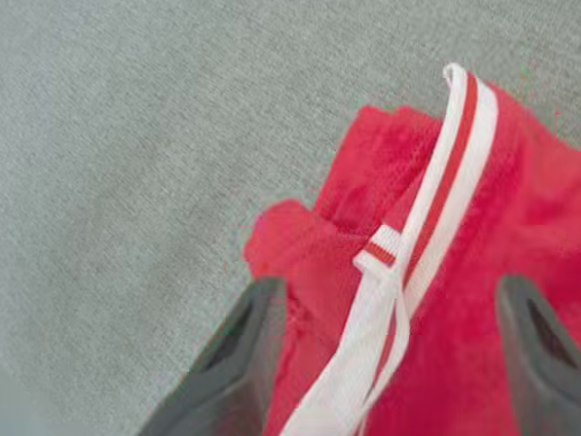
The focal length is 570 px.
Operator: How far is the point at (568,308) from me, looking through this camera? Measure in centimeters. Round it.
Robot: Roughly 14 cm
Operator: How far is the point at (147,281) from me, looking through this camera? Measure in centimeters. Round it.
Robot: Roughly 24 cm
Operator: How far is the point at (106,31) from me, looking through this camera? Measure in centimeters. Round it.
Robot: Roughly 29 cm
